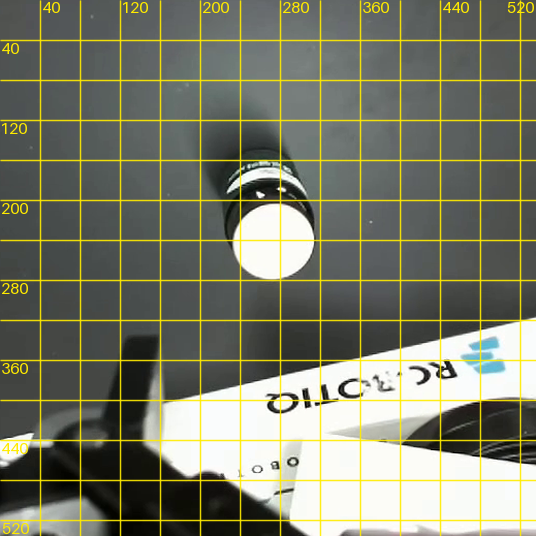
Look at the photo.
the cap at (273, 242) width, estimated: 55 millimeters
